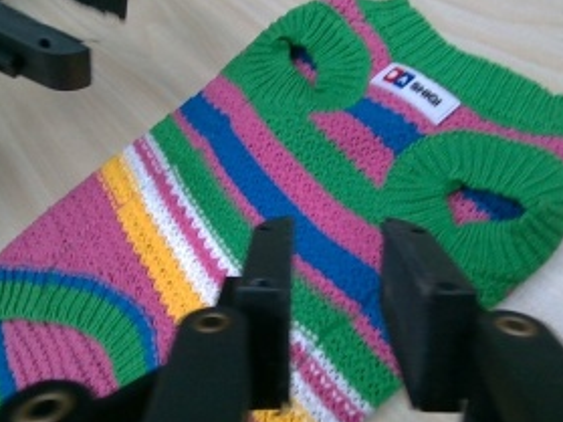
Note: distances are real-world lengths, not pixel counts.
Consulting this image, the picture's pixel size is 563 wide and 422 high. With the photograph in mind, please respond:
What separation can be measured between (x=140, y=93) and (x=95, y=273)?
10.5cm

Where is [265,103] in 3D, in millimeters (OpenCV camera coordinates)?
(-7, -49, 204)

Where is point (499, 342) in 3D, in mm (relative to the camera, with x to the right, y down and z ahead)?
(32, 19, 63)

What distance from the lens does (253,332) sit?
0.076 meters

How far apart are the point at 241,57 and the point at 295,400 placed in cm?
15.9

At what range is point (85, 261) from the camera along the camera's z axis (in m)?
0.200

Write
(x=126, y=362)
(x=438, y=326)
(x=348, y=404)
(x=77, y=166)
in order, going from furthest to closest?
(x=77, y=166), (x=126, y=362), (x=348, y=404), (x=438, y=326)

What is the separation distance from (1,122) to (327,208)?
0.218 m

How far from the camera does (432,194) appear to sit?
6.60 inches

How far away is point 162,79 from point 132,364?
0.151 metres

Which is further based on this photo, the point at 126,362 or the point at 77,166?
the point at 77,166

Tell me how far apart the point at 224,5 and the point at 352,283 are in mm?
182

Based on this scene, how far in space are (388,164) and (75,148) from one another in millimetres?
170

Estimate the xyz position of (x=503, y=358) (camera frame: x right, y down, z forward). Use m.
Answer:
(0.031, 0.021, 0.060)

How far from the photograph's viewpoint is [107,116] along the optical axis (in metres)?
0.246

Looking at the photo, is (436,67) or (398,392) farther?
(436,67)

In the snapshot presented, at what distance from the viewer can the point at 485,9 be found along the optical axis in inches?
7.98

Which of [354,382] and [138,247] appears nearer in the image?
[354,382]

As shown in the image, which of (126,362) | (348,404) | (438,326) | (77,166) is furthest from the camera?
(77,166)

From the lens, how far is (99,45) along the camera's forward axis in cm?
27.3

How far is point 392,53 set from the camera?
0.651 ft

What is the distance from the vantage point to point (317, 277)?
167 mm

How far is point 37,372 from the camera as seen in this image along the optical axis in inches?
7.49
